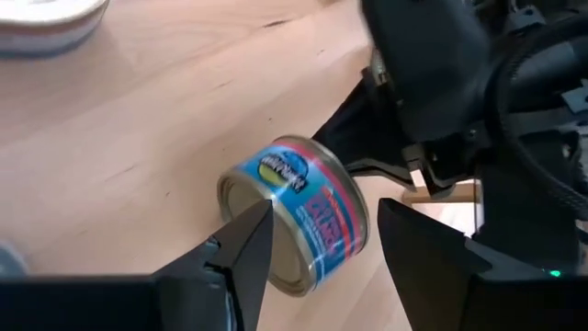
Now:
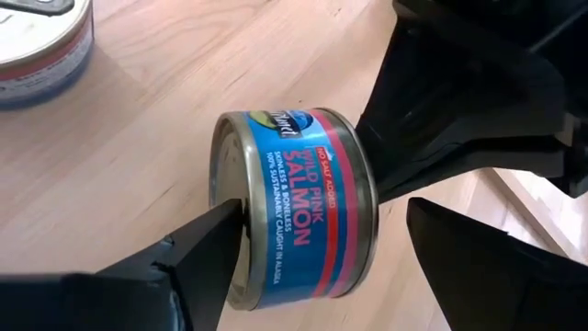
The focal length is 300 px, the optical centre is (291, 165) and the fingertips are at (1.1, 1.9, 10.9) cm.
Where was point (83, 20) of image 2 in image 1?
[103, 6]
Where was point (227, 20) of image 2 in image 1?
[224, 32]
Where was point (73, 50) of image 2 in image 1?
[85, 26]
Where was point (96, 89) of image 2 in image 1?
[91, 60]
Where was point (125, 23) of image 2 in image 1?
[131, 12]
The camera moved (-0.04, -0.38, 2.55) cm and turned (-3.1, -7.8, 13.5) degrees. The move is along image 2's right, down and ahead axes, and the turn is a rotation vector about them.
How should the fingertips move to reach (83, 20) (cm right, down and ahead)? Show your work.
Same point in image 1: (103, 6)
Lens distortion: small
With the camera's turn undone = (103, 6) rotated by (3.1, 7.8, -13.5) degrees = (121, 40)
Disparity in x = 121 - 83 = 38 px
Pixels from centre = 121 - 291 = -170 px
Depth = (focal length * move right - pixels from centre * move ahead) / disparity = (300 * (-0.04) - (-170) * 2.55) / 38 = (-12 - (-433.5)) / 38 = 421.5 / 38 = 11.1 cm
Right of the camera = (x - centre x) * depth / focal length = (83 - 291) * 11.1 / 300 = -7.7 cm
Down from the camera = (y - centre y) * depth / focal length = (20 - 165) * 11.1 / 300 = -5.4 cm
From the fingertips = (right, down, depth) - fingertips = (-7.7, -5.4, 11.1) - (1.1, 1.9, 10.9) = (-8.8, -7.3, 0.2) cm
Between the fingers? no
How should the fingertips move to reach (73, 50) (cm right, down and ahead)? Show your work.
Same point in image 1: (85, 26)
Lens distortion: small
With the camera's turn undone = (85, 26) rotated by (3.1, 7.8, -13.5) degrees = (111, 63)
Disparity in x = 111 - 73 = 38 px
Pixels from centre = 111 - 291 = -180 px
Depth = (focal length * move right - pixels from centre * move ahead) / disparity = (300 * (-0.04) - (-180) * 2.55) / 38 = (-12 - (-459)) / 38 = 447 / 38 = 11.8 cm
Right of the camera = (x - centre x) * depth / focal length = (73 - 291) * 11.8 / 300 = -8.6 cm
Down from the camera = (y - centre y) * depth / focal length = (50 - 165) * 11.8 / 300 = -4.5 cm
From the fingertips = (right, down, depth) - fingertips = (-8.6, -4.5, 11.8) - (1.1, 1.9, 10.9) = (-9.7, -6.4, 0.9) cm
Between the fingers? no
